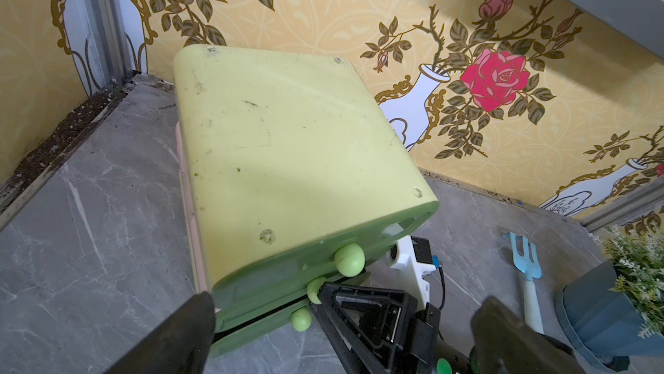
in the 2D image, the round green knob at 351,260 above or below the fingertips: Above.
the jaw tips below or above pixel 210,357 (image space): Above.
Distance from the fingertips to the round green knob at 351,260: 116 mm.
